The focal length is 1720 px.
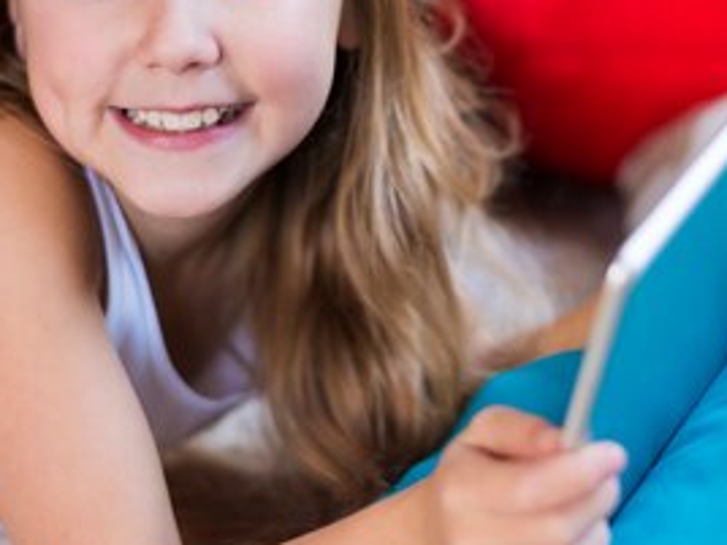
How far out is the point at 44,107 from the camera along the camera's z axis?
0.98 m

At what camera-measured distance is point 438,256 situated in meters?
1.18

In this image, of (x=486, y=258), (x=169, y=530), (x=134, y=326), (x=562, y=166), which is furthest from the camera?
(x=562, y=166)

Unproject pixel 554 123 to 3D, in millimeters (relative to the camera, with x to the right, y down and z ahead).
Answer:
(172, -134, 1543)

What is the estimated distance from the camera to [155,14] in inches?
36.4

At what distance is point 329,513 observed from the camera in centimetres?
123

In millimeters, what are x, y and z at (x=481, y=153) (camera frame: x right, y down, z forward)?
(85, -86, 1238)

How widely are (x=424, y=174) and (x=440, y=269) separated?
7cm

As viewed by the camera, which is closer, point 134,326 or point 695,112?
point 134,326

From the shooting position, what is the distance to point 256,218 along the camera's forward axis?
1.19 m

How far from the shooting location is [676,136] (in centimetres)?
144

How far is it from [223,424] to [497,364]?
0.89ft

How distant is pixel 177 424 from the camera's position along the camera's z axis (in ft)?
3.98

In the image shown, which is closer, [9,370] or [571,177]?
[9,370]

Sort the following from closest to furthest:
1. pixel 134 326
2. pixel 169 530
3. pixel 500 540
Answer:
pixel 500 540
pixel 169 530
pixel 134 326

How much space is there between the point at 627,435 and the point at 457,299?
415 millimetres

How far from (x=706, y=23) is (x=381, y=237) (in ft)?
1.47

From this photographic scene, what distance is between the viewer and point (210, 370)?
1.24 metres

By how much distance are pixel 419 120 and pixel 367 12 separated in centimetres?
8

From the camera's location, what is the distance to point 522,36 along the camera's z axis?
1486 millimetres

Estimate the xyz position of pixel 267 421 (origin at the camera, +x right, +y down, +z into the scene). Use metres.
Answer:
(-0.07, 0.12, 1.35)

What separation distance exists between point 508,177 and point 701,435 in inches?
26.6

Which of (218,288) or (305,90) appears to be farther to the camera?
(218,288)
